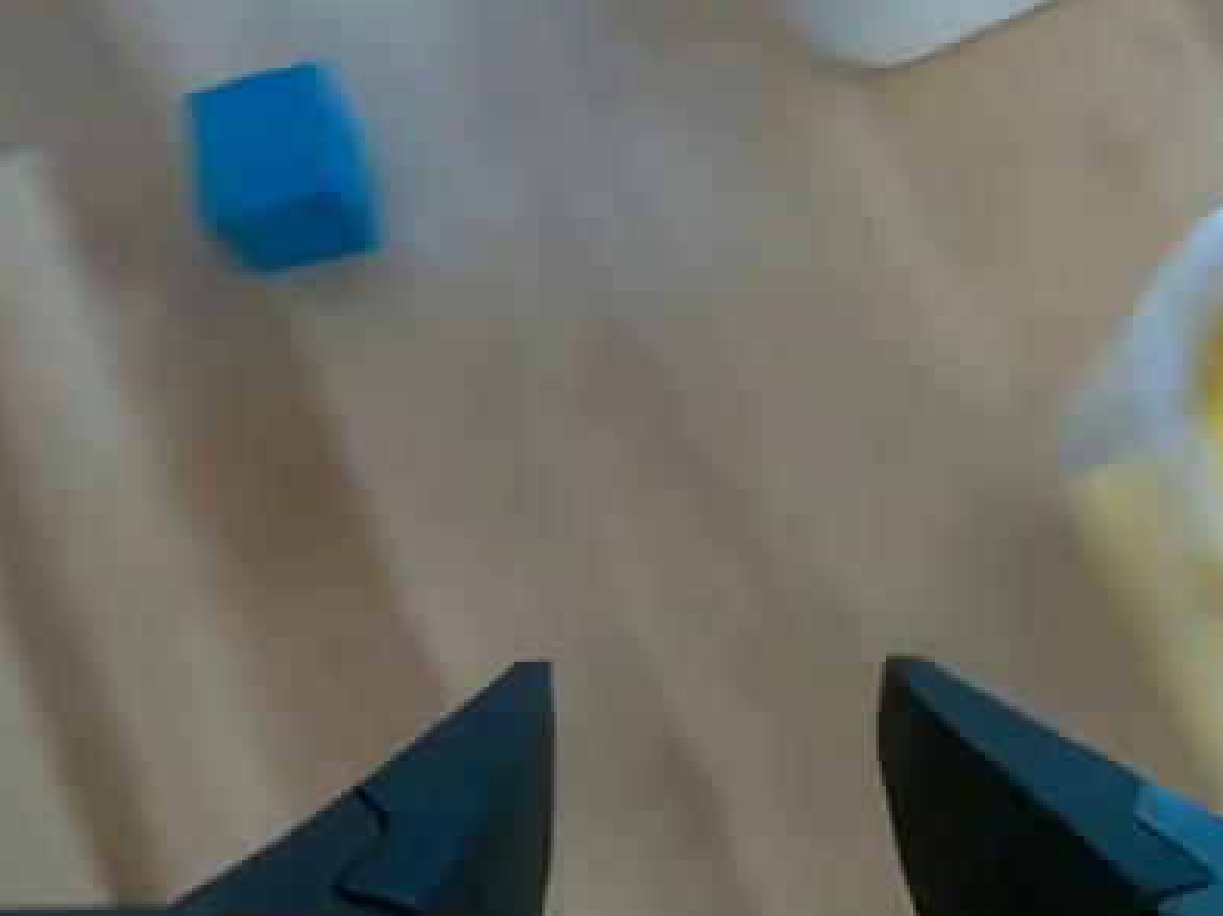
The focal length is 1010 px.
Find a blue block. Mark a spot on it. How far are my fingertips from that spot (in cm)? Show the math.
Where the fingertips would meet: at (724, 700), depth ≈ 10.9 cm
Blue block: at (280, 159), depth ≈ 20.9 cm
Ahead = object depth − fingertip depth = 20.9 − 10.9 = 10.0 cm
Right of the fingertips ≈ -8.3 cm
Down from the fingertips ≈ -9.6 cm
Distance = √(ahead² + right² + down²) = √(10.0² + (-8.3)² + (-9.6)²) = 16.2 cm
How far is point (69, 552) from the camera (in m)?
0.231
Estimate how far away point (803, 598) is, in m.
0.221
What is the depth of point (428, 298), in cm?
23.4
